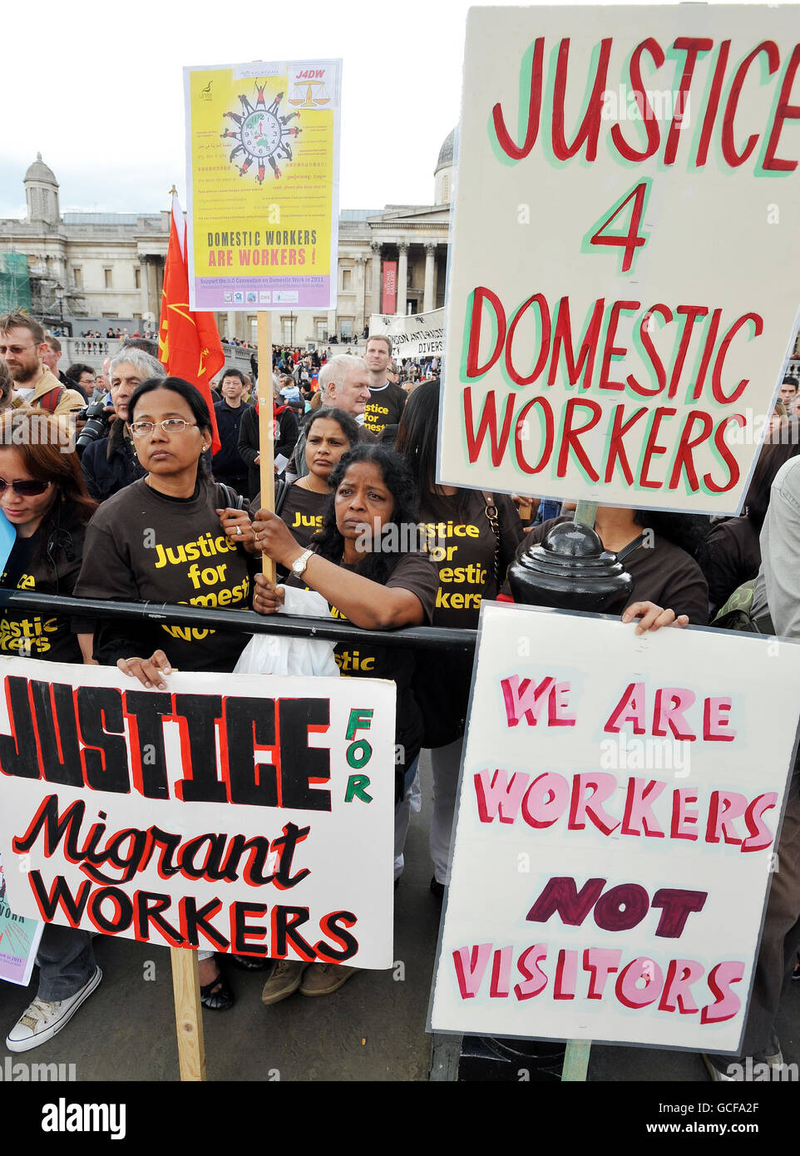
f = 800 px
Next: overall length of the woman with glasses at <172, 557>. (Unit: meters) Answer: 1.44 metres
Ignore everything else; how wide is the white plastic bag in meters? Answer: 0.24 metres
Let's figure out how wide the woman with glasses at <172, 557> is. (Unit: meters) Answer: 0.38 metres
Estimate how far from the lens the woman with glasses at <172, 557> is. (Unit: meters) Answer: 1.80 metres
